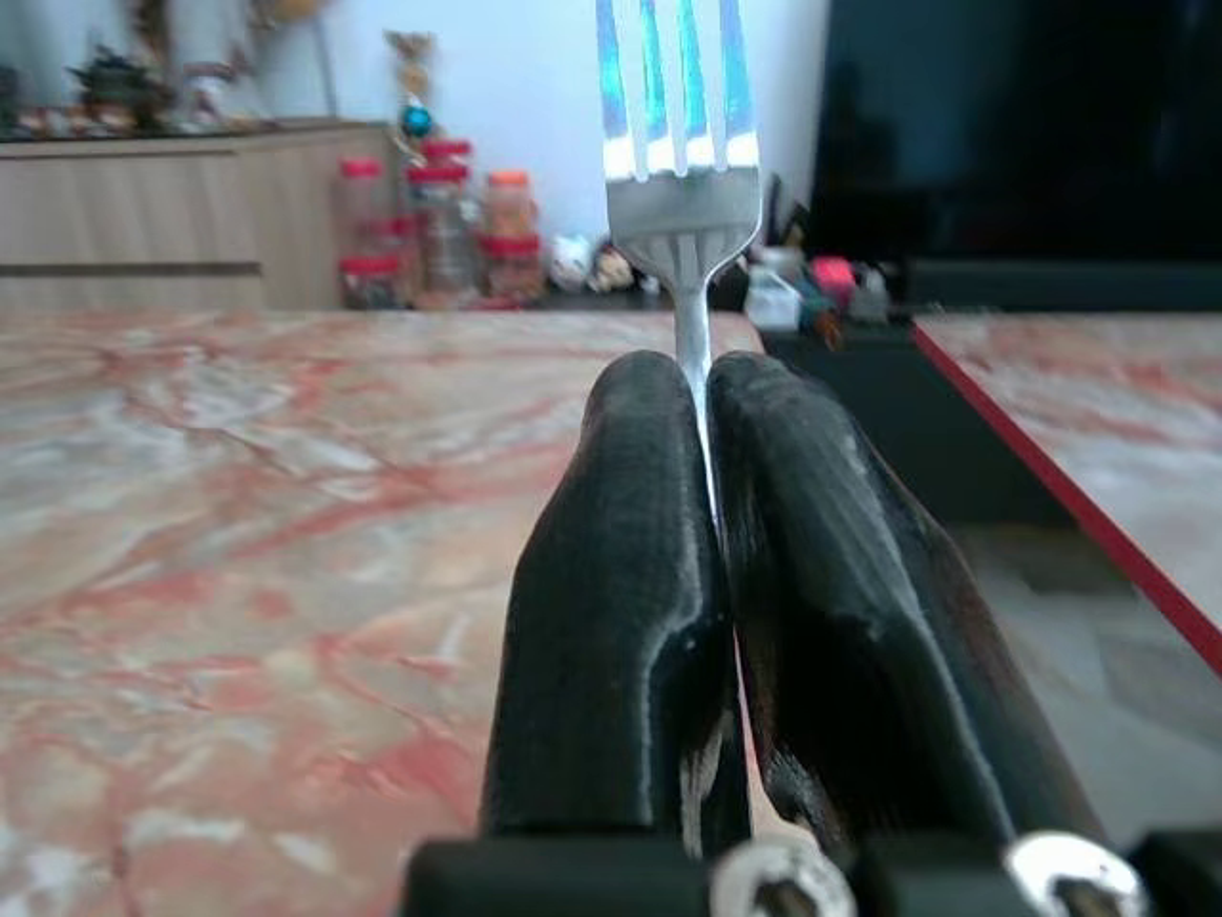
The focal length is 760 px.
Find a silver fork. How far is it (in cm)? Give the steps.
Location: (684, 209)
Endpoints: (611, 235), (758, 228)
Span in the image = √((758 - 611)² + (235 - 228)²) = 147 px
True span ≈ 2.2 cm
Depth = focal length × true span / span in the image = 760 × 2.2 / 147 = 11.4 cm
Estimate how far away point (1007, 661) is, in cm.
6.9
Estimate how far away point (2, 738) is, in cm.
27.8
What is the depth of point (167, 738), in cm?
27.6
